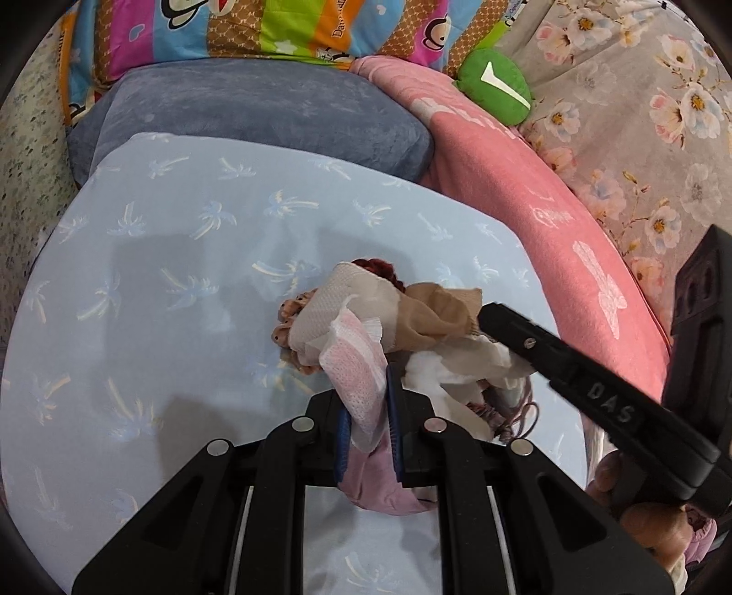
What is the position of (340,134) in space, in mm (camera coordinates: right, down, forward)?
(-60, -309, 462)

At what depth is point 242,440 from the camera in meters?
0.152

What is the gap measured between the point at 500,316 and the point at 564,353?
0.052 m

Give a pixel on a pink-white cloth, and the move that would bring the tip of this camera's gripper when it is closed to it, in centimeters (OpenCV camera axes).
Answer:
(354, 366), offset (-0.6, -1.3, -3.9)

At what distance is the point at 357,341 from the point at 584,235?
0.773m

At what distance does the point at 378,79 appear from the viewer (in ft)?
2.100

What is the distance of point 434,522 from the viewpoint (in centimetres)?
16.6

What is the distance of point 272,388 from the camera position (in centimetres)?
17.8

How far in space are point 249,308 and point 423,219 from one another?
0.789 feet

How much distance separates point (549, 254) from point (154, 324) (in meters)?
0.574

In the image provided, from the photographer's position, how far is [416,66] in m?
0.710

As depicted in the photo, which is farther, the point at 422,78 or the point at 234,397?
the point at 422,78

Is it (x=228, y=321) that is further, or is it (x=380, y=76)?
(x=380, y=76)

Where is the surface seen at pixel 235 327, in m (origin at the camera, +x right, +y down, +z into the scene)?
(-0.100, 0.021, 0.188)

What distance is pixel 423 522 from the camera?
163mm

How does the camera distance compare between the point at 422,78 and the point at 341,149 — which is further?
the point at 422,78

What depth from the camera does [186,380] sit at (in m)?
0.154

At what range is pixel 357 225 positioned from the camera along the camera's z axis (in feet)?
0.948
